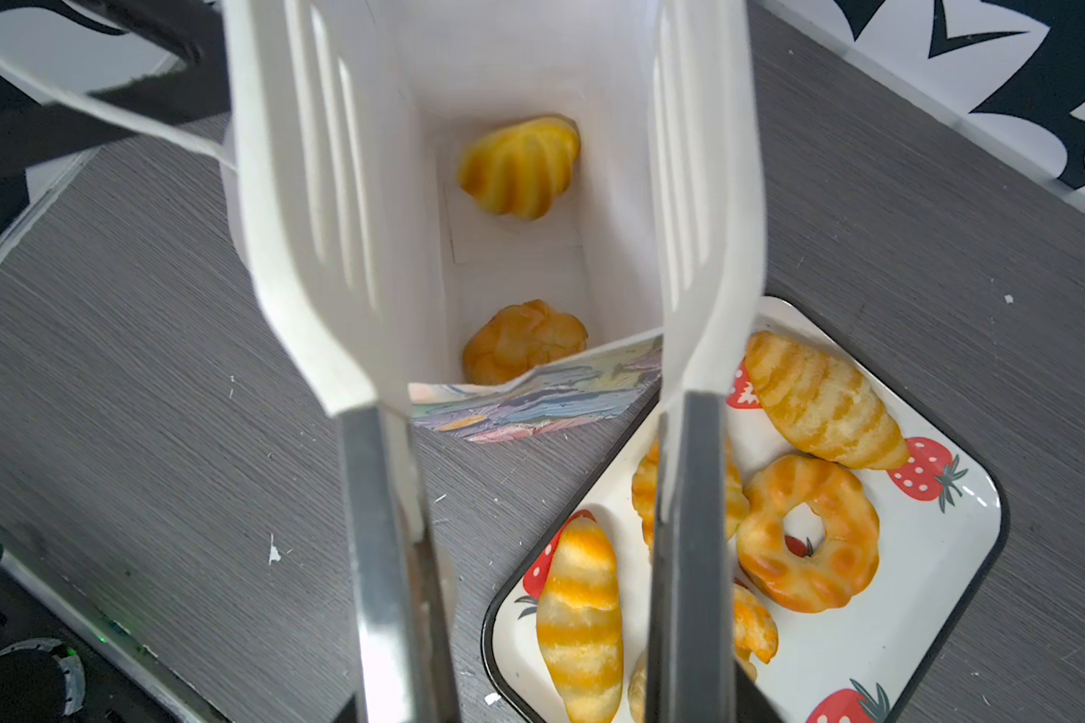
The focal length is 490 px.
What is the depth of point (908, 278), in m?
0.42
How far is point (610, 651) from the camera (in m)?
0.33
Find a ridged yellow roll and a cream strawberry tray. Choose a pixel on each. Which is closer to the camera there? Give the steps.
Ridged yellow roll: at (518, 167), depth: about 33.4 cm
Cream strawberry tray: at (898, 608), depth: about 37.4 cm
Comparison: 33.4 < 37.4
Closer to the camera: ridged yellow roll
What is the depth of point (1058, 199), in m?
0.44
